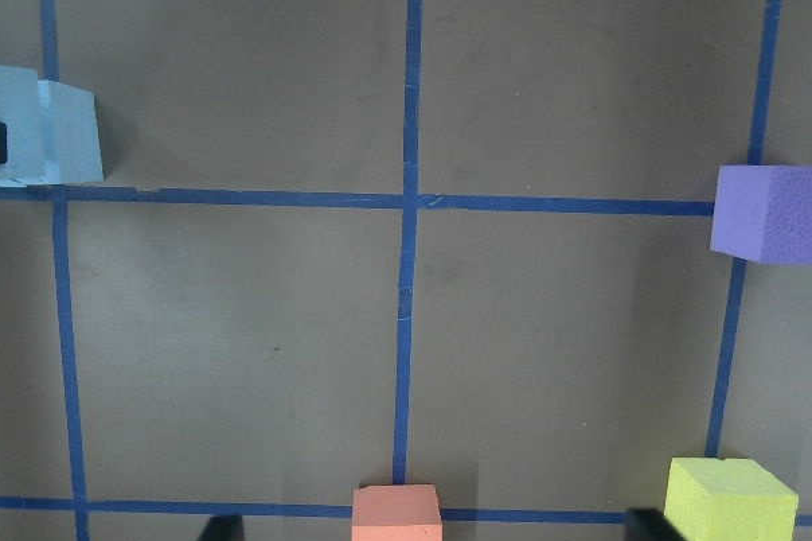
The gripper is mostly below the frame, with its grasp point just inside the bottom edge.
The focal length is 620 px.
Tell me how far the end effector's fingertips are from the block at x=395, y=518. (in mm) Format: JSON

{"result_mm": 276}

